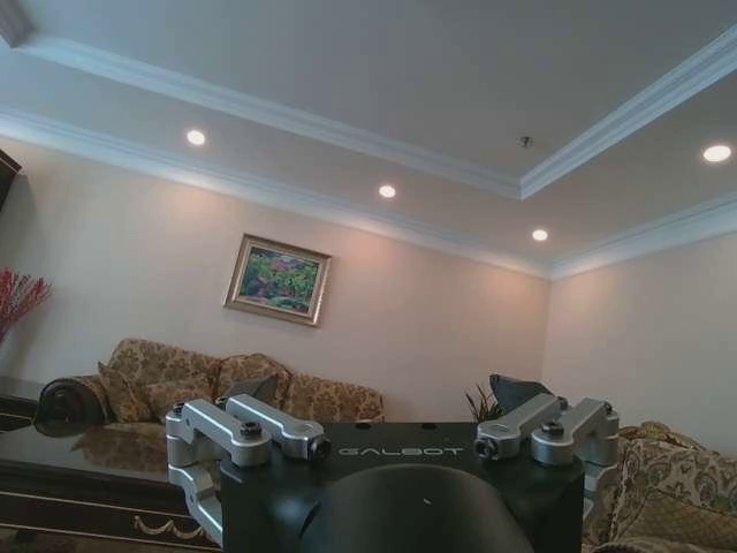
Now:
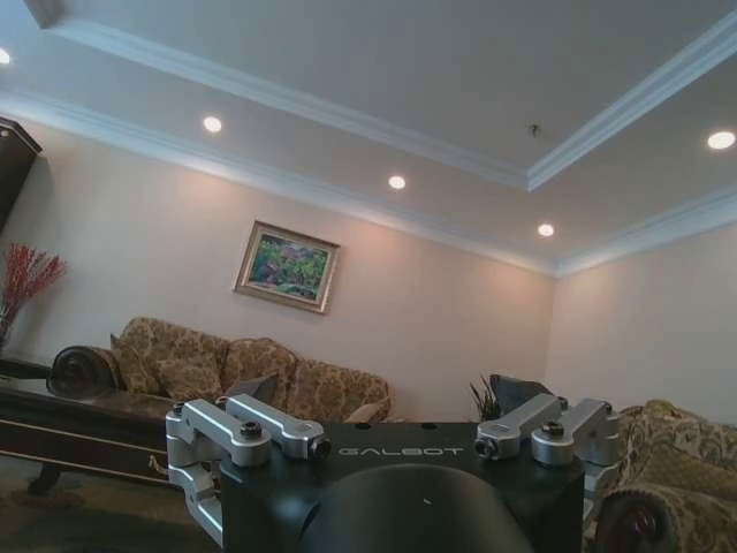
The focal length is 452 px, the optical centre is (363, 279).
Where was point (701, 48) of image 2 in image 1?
[697, 65]
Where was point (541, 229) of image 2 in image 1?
[535, 234]
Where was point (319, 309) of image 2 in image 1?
[312, 321]
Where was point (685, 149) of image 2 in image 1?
[681, 161]
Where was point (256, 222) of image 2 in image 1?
[245, 236]
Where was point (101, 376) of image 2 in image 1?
[89, 407]
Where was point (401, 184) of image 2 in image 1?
[392, 193]
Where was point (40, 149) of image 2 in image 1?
[20, 167]
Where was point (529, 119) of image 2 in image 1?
[520, 131]
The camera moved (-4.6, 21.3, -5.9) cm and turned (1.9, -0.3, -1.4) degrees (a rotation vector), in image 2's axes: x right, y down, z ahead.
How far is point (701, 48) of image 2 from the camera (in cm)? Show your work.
Match in image 1: (697, 65)
Lens distortion: small
With the camera's turn undone = (697, 65) rotated by (-1.9, 0.3, 1.4) degrees = (701, 90)
Shift in y = 90 - 48 = 42 px
Pixels from centre = 90 - 279 = -189 px
Depth = (focal length * move down - pixels from centre * move ahead) / shift = (452 * 21.3 - (-189) * (-5.9)) / 42 = (9627.6 - 1115.1) / 42 = 8512.5 / 42 = 202.7 cm
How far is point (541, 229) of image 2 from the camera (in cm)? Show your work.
Match in image 1: (535, 234)
Lens distortion: small
With the camera's turn undone = (535, 234) rotated by (-1.9, 0.3, 1.4) degrees = (538, 253)
Shift in y = 253 - 229 = 24 px
Pixels from centre = 253 - 279 = -26 px
Depth = (focal length * move down - pixels from centre * move ahead) / shift = (452 * 21.3 - (-26) * (-5.9)) / 24 = (9627.6 - 153.4) / 24 = 9474.2 / 24 = 394.8 cm
